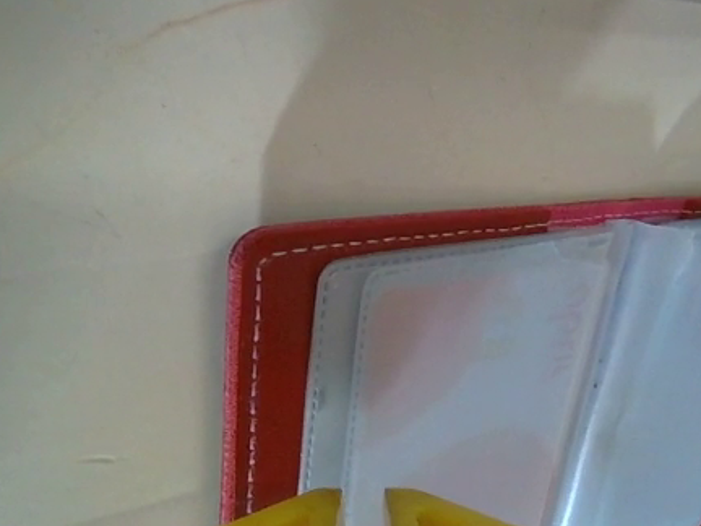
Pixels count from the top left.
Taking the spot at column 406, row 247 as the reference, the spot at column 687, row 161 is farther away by 1.3 inches.
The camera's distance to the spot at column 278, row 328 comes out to 3.6 inches.
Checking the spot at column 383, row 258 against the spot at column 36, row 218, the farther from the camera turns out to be the spot at column 383, row 258.
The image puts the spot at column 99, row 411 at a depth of 3.3 inches.
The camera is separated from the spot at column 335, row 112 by 3.5 inches.
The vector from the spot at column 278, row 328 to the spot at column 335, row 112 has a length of 1.2 inches.
